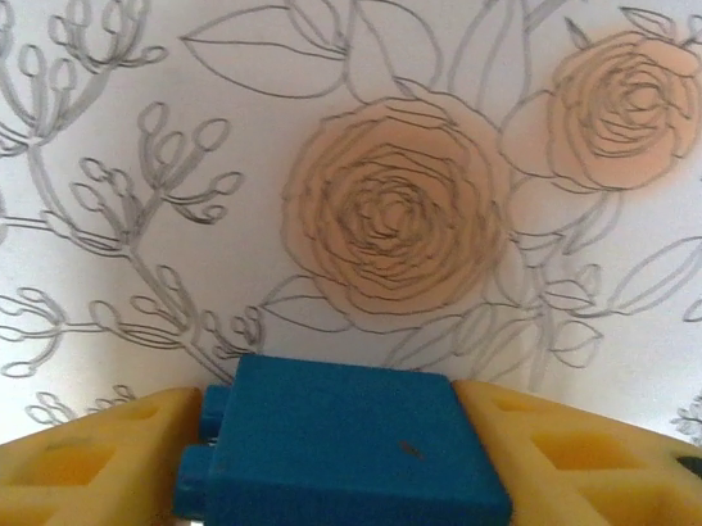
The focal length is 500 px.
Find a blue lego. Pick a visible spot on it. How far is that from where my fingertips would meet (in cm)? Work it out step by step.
Where the fingertips would meet: at (324, 408), depth ≈ 9.3 cm
Blue lego: at (321, 443), depth ≈ 6.9 cm
Ahead = object depth − fingertip depth = 6.9 − 9.3 = -2.4 cm
Right of the fingertips ≈ -0.1 cm
Down from the fingertips ≈ -0.4 cm
Straight-line distance = √(ahead² + right² + down²) = √((-2.4)² + (-0.1)² + (-0.4)²) = 2.4 cm
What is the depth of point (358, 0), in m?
0.079
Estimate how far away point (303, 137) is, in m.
0.083
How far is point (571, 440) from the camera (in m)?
0.071
